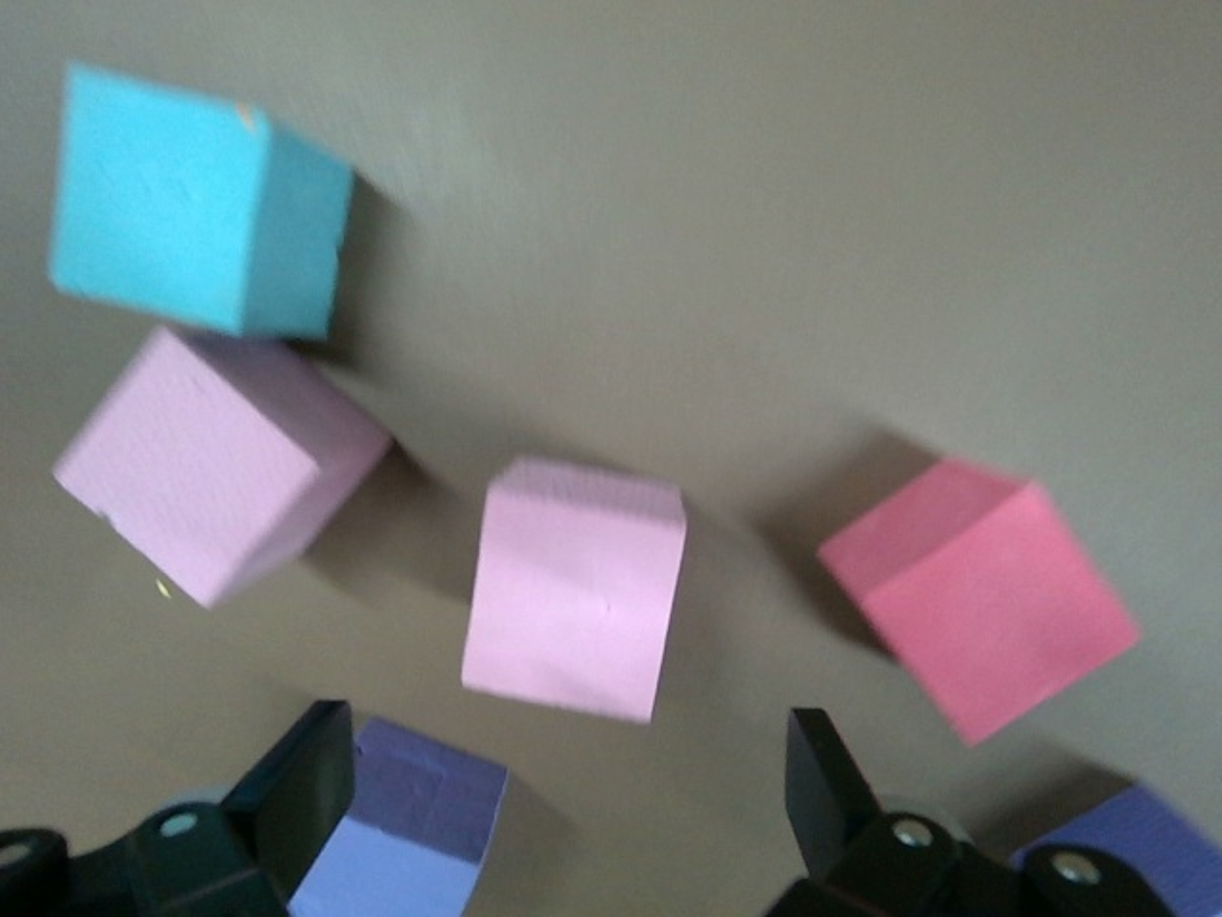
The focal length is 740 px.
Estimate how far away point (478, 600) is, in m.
0.22
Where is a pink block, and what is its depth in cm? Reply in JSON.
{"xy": [222, 449], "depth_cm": 21.6}
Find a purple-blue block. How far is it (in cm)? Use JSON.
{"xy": [405, 851], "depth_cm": 23.9}
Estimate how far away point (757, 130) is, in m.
0.26
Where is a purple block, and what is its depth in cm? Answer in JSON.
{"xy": [579, 543], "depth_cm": 22.0}
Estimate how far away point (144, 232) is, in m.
0.21
